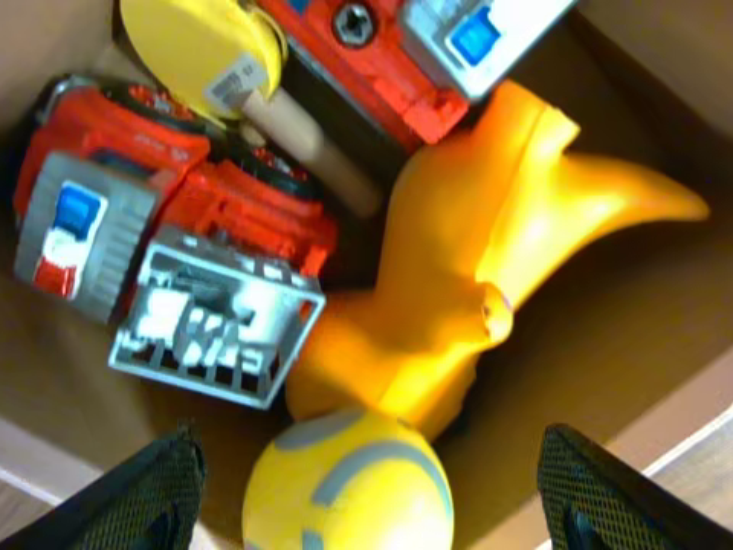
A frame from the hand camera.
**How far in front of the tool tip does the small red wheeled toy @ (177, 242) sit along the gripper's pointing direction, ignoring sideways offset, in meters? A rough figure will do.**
about 0.04 meters

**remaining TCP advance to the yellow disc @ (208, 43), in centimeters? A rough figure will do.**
about 9 centimeters

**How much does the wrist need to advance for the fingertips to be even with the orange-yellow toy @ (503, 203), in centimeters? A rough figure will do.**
about 6 centimeters

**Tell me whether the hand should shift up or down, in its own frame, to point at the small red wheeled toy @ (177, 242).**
up

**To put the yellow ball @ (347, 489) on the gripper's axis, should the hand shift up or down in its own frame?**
down

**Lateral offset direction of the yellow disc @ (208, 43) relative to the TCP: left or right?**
left

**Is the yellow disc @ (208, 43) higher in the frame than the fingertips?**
yes

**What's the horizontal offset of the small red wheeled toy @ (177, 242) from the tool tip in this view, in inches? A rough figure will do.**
left: 2 inches

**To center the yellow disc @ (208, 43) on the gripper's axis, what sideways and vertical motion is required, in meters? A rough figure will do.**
left: 0.05 meters, up: 0.07 meters

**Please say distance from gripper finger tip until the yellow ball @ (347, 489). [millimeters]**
about 30 millimeters

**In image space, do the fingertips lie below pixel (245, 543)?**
no

